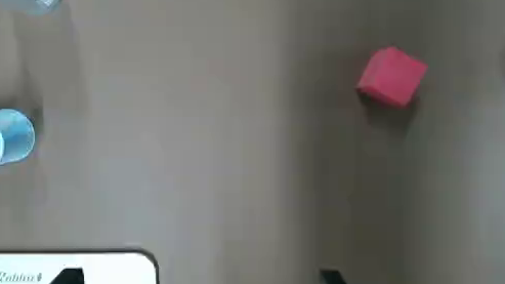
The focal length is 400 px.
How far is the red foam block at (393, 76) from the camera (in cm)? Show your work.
Actual span ~ 7.5 cm
Edge pixels: (368, 64), (416, 88)
Apparent span = sqrt((416 - 368)**2 + (88 - 64)**2) = 54 px
Distance = focal length * actual span / apparent span = 400 * 7.5 / 54 = 55.6 cm
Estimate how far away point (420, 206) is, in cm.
63.1
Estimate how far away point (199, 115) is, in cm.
61.3
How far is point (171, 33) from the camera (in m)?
0.60
